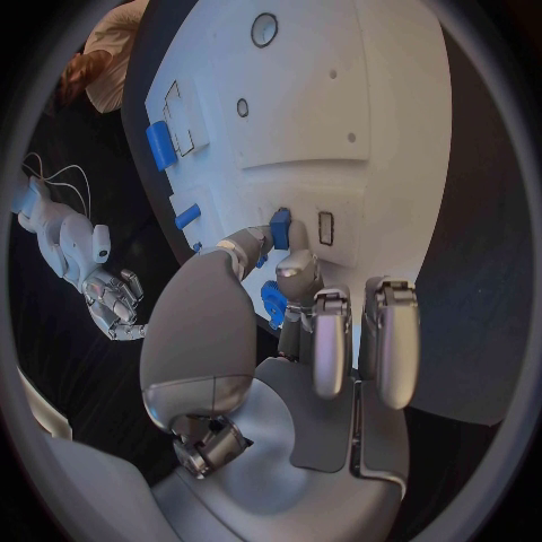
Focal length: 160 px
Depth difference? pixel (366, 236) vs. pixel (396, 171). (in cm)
3 centimeters
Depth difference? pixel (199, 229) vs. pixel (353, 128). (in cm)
16 centimeters
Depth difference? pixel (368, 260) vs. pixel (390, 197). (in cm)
3 centimeters
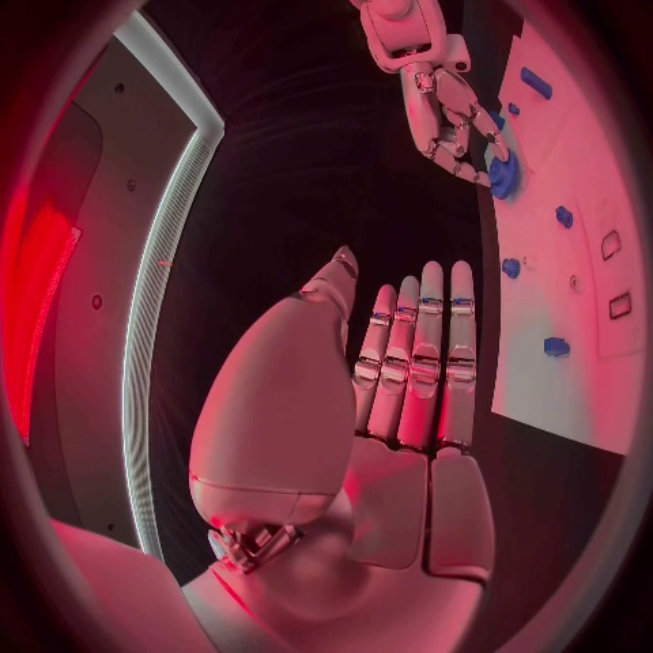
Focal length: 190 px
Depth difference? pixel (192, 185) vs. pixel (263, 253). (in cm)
19 centimeters
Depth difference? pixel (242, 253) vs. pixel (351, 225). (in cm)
15 centimeters
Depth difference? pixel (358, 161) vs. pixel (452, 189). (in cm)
18 centimeters
